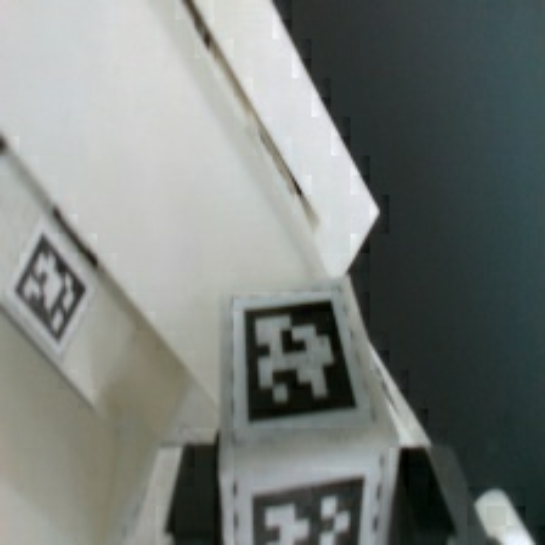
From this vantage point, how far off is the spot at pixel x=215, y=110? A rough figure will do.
8 centimetres.
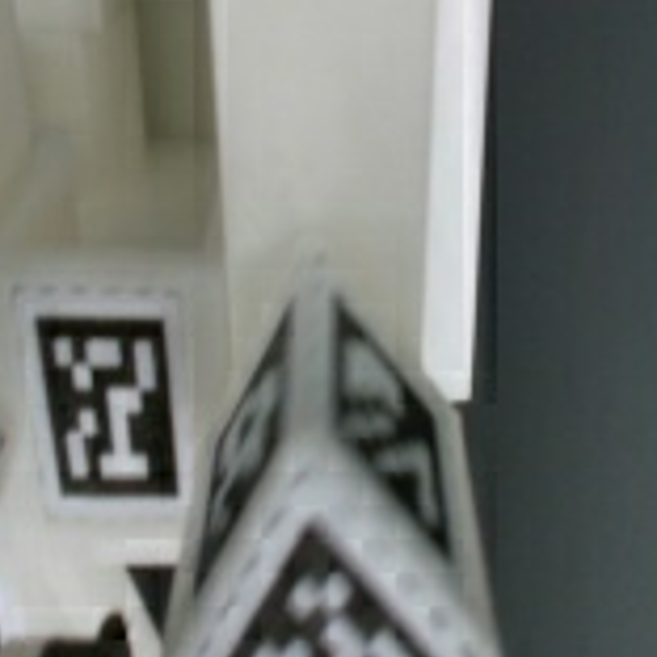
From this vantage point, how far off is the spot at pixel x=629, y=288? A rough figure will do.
21 centimetres.
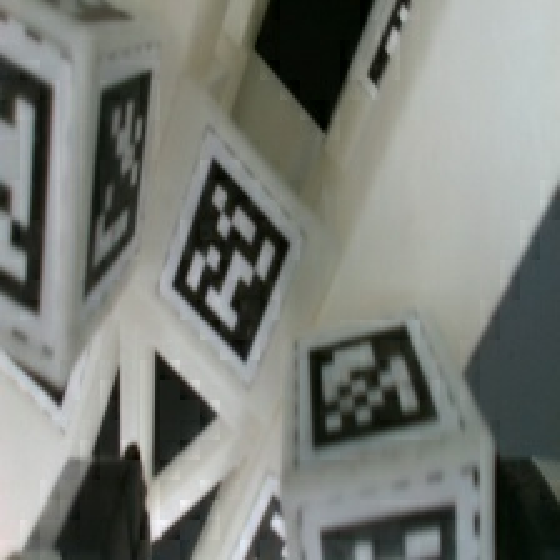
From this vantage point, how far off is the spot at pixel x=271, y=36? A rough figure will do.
17 centimetres.
